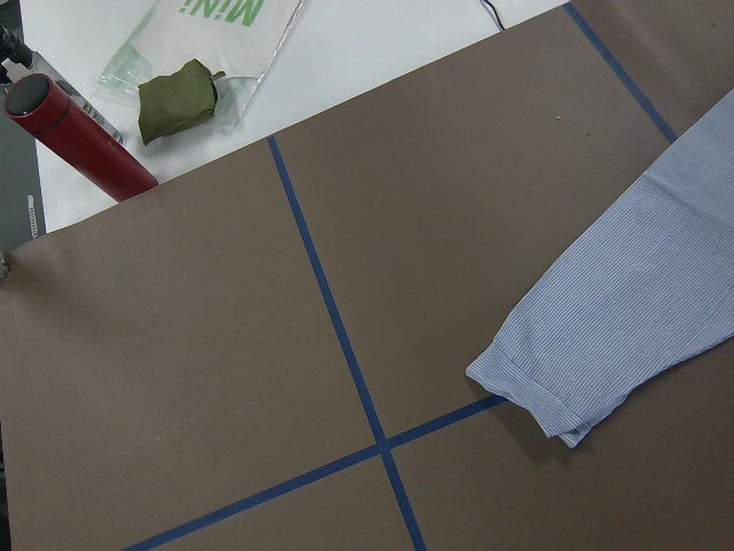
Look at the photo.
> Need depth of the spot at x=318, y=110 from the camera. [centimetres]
79.6 centimetres or so.
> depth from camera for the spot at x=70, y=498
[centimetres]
The camera is 54.8 centimetres from the spot at x=70, y=498.
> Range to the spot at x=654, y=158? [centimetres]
Somewhere near 56.0 centimetres.
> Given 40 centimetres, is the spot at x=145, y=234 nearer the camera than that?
no
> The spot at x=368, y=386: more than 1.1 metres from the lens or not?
no
